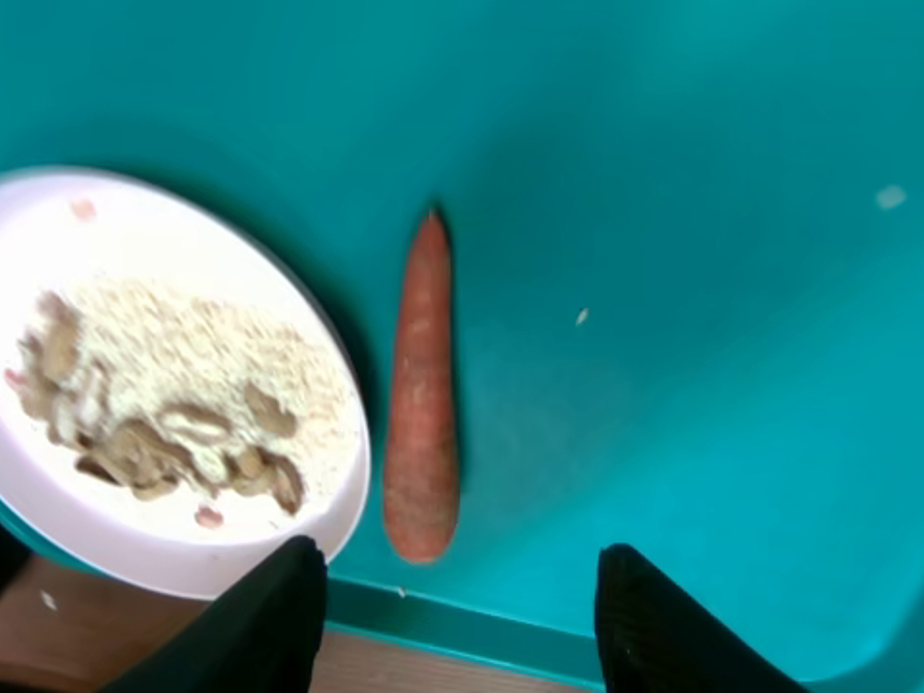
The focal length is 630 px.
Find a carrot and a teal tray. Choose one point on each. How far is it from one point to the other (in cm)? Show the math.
Carrot: at (418, 464), depth ≈ 21.7 cm
Teal tray: at (765, 176), depth ≈ 18.1 cm
Gap in the image plane ≈ 13.7 cm
Depth gap = 21.7 − 18.1 = 3.6 cm
Total distance = √(gap in the image plane² + depth gap²) = √(13.7² + 3.6²) = 14.2 cm
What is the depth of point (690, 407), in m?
0.216
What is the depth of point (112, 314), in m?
0.227
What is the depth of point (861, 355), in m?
0.197
